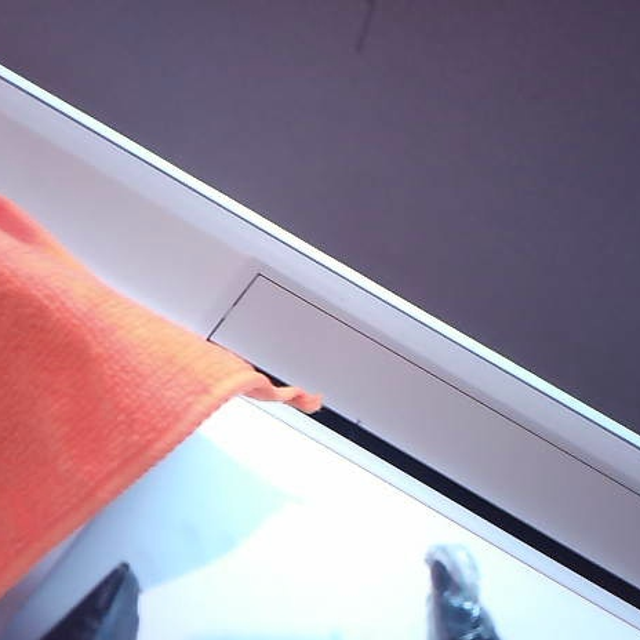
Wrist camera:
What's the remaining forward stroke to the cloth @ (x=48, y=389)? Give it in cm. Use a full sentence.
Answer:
In the pointing direction, the distance still to close between the jaws and the cloth @ (x=48, y=389) is 7.2 cm.
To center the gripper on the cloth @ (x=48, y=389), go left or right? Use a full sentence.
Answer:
With the gripper as reference, the cloth @ (x=48, y=389) sits to the left.
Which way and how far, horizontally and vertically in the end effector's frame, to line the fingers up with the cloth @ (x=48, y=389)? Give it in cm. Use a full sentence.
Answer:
In the end effector's frame, pointing the fingers straight at the cloth @ (x=48, y=389) calls for a shift of 7.2 cm left and 2.1 cm down.
